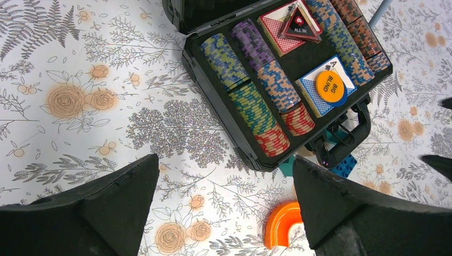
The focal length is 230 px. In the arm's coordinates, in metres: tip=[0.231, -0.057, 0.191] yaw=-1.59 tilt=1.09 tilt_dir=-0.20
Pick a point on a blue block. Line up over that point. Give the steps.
Blue block: pixel (350, 162)
Going straight down, the gripper lands at: (183, 166)
Gap right in the picture ≈ 0.293 m
Gap up in the picture ≈ 0.009 m
Picture right, in the arm's axes = (cos(yaw), sin(yaw)) = (cos(-1.59), sin(-1.59)) = (-0.019, -1.000)
Picture up, in the arm's axes = (-sin(yaw), cos(yaw)) = (1.000, -0.019)
Move = gap right · picture right + gap up · picture up = 0.293 · (-0.019, -1.000) + 0.009 · (1.000, -0.019) = (0.003, -0.293) m
Target = tip + move = (0.231, -0.057) + (0.003, -0.293) = (0.234, -0.350) m
Length of the move = √(0.003² + (-0.293)²) = 0.293 m
Lined up to begin with (within 0.02 m)? 0.293 ≥ 0.02, so no
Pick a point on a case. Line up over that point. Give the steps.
Case: pixel (203, 18)
Going straight down, the gripper lands at: (183, 166)
Gap right in the picture ≈ 0.009 m
Gap up in the picture ≈ 0.188 m
Picture right, in the arm's axes = (cos(yaw), sin(yaw)) = (cos(-1.59), sin(-1.59)) = (-0.019, -1.000)
Picture up, in the arm's axes = (-sin(yaw), cos(yaw)) = (1.000, -0.019)
Move = gap right · picture right + gap up · picture up = 0.009 · (-0.019, -1.000) + 0.188 · (1.000, -0.019) = (0.188, -0.013) m
Target = tip + move = (0.231, -0.057) + (0.188, -0.013) = (0.419, -0.070) m
Length of the move = √(0.188² + (-0.013)²) = 0.188 m
Lined up to begin with (within 0.02 m)? 0.188 ≥ 0.02, so no
